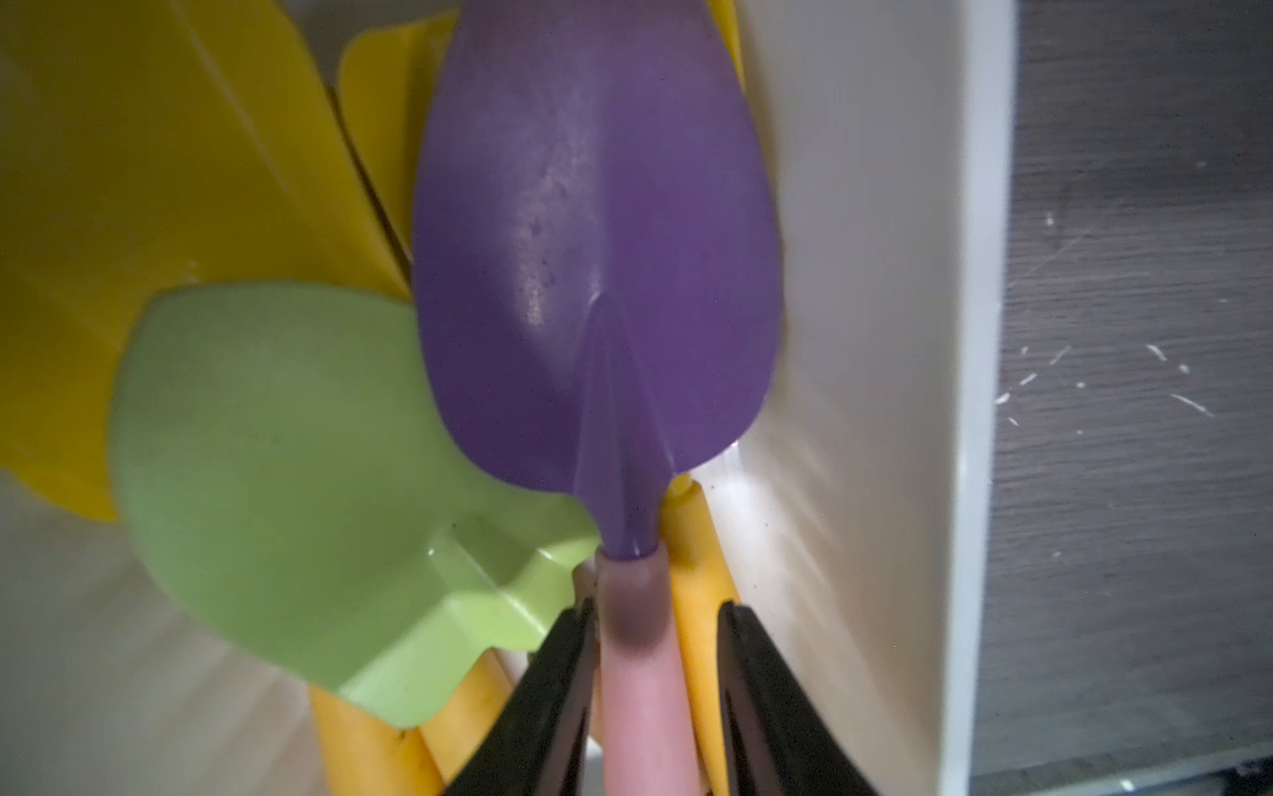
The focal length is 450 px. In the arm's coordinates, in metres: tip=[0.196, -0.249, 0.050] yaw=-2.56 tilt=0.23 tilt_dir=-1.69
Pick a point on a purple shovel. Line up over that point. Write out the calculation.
Purple shovel: at (591, 240)
Going straight down, the gripper lands at: (644, 637)
Gap right in the image ≈ -0.009 m
Gap up in the image ≈ 0.076 m
Image right, in the arm's axes = (cos(yaw), sin(yaw)) = (cos(-2.56), sin(-2.56)) = (-0.836, -0.549)
Image up, in the arm's axes = (-sin(yaw), cos(yaw)) = (0.549, -0.836)
Move = gap right · image right + gap up · image up = -0.009 · (-0.836, -0.549) + 0.076 · (0.549, -0.836) = (0.049, -0.059) m
Goal = tip + move = (0.196, -0.249) + (0.049, -0.059) = (0.245, -0.308) m
Length of the move = √(0.049² + (-0.059)²) = 0.077 m
Lined up before the move (within 0.02 m)? 0.077 ≥ 0.02, so no
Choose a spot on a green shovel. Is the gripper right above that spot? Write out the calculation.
Green shovel: at (290, 449)
Going straight down, the gripper lands at: (644, 637)
Gap right in the image ≈ -0.060 m
Gap up in the image ≈ 0.045 m
Image right, in the arm's axes = (cos(yaw), sin(yaw)) = (cos(-2.56), sin(-2.56)) = (-0.836, -0.549)
Image up, in the arm's axes = (-sin(yaw), cos(yaw)) = (0.549, -0.836)
Move = gap right · image right + gap up · image up = -0.060 · (-0.836, -0.549) + 0.045 · (0.549, -0.836) = (0.075, -0.005) m
Goal = tip + move = (0.196, -0.249) + (0.075, -0.005) = (0.271, -0.254) m
Length of the move = √(0.075² + (-0.005)²) = 0.075 m
Lined up (within 0.02 m)? 0.075 ≥ 0.02, so no
